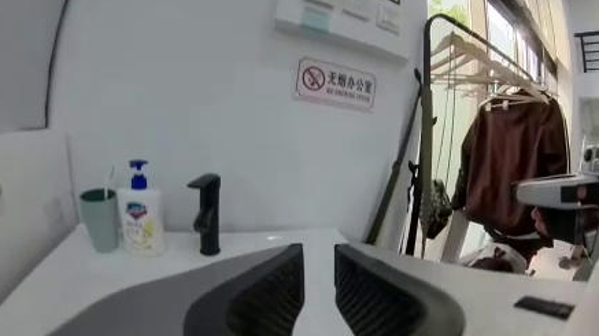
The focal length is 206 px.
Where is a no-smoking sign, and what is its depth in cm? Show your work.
Position in the image: (334, 83)
Endpoints: (332, 104), (339, 66)
Size in the image = sqrt((339 - 332)^2 + (104 - 66)^2) = 39 px
True size ≈ 11.4 cm
Distance = focal length * true size / size in the image = 206 * 11.4 / 39 = 60.2 cm
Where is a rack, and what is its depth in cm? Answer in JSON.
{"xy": [427, 94], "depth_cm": 59.0}
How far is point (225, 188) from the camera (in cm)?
49.9
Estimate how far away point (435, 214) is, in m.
0.587
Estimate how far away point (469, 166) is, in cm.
104.8
